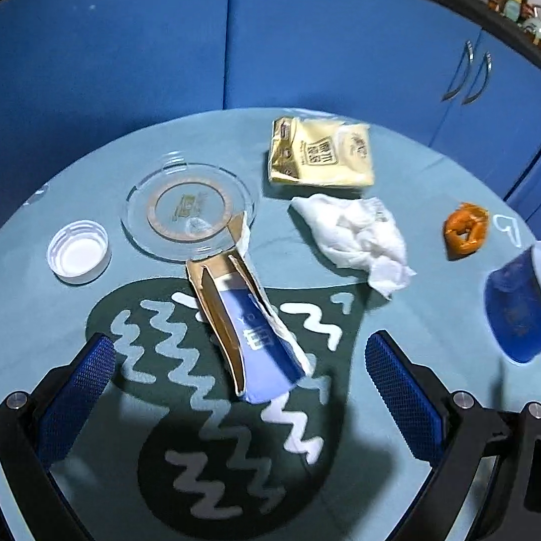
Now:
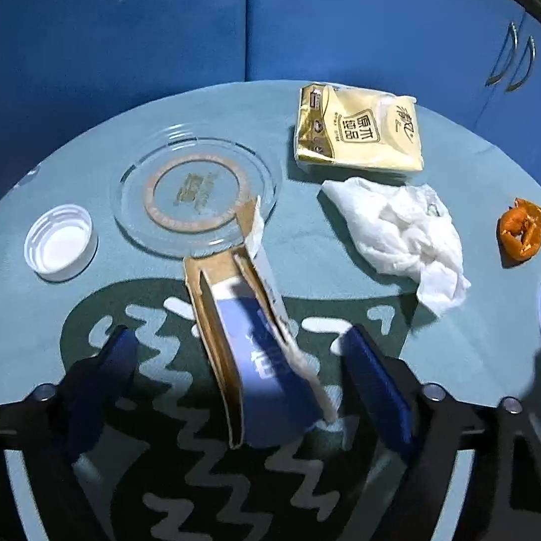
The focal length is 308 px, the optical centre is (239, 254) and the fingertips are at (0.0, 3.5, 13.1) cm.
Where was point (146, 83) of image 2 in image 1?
[137, 111]
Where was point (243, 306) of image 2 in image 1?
[234, 296]
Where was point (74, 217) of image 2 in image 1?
[89, 230]
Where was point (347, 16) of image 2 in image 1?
[315, 47]
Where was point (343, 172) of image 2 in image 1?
[308, 190]
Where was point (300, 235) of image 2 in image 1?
[275, 241]
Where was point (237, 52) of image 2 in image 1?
[217, 82]
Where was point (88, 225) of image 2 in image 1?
[103, 237]
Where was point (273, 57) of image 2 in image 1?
[249, 87]
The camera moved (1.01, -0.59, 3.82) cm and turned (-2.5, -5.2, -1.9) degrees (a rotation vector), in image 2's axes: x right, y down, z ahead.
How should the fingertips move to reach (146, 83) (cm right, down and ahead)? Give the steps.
Same point in image 1: (137, 111)
Lens distortion: too large to triangulate
Depth ≈ 21.8 cm
Right of the camera ≈ -7.7 cm
Down from the camera ≈ -14.1 cm
From the fingertips = (right, down, depth) - fingertips = (-7.7, -14.1, 21.8) - (0.0, 3.5, 13.1) = (-7.7, -17.6, 8.7) cm
If I closed now, would that point be between the fingertips? no
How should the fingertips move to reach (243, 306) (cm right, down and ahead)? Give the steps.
Same point in image 1: (234, 296)
Lens distortion: small
Without the rotation = (234, 296) rotated by (2.5, 5.2, 1.9) degrees = (261, 283)
Shift in y = 283 - 306 = -23 px
Pixels from centre = 283 - 254 = 29 px
Depth = (focal length × move down - pixels from centre × move ahead) / shift = (308 × (-0.59) - 29 × 3.82) / (-23) = (-181.72 - 110.78) / (-23) = -292.5 / (-23) = 12.7 cm
Right of the camera = (x - centre x) × depth / focal length = (243 - 239) × 12.7 / 308 = 0.2 cm
Down from the camera = (y - centre y) × depth / focal length = (306 - 254) × 12.7 / 308 = 2.1 cm
From the fingertips = (right, down, depth) - fingertips = (0.2, 2.1, 12.7) - (0.0, 3.5, 13.1) = (0.2, -1.4, -0.4) cm
If I closed now, would that point be between the fingertips? maybe
